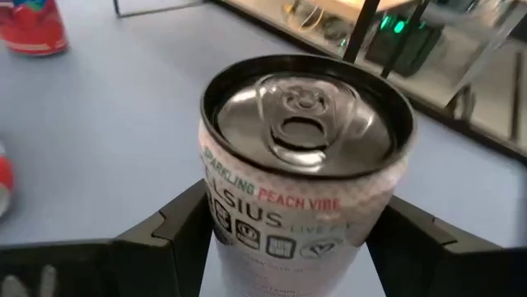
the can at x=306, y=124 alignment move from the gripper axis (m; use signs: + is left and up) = (-0.001, 0.036)
